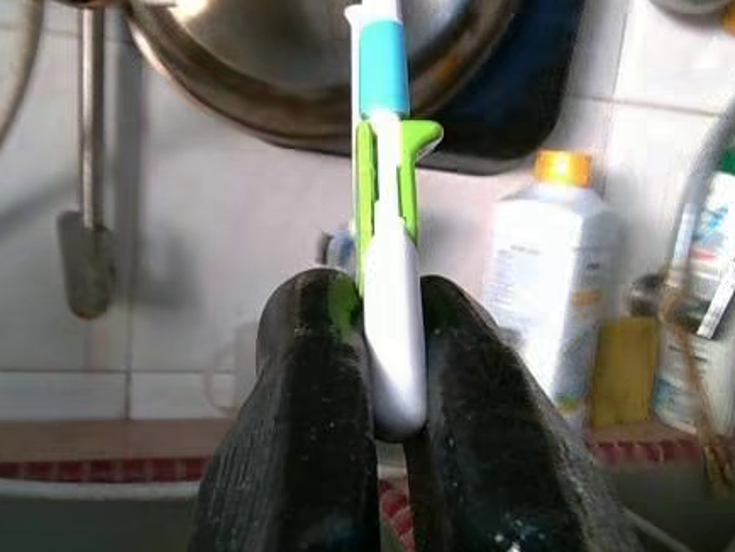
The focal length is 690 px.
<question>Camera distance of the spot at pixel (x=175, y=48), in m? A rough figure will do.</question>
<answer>around 0.41 m</answer>
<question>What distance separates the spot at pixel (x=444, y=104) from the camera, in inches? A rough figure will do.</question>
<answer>around 19 in</answer>
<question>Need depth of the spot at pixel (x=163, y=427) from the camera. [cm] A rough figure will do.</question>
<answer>around 48 cm</answer>
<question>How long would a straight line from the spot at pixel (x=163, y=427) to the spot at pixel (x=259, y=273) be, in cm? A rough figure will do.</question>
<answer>around 13 cm</answer>
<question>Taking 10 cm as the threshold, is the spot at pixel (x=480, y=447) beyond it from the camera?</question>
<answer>nope</answer>
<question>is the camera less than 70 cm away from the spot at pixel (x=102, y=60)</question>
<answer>yep</answer>
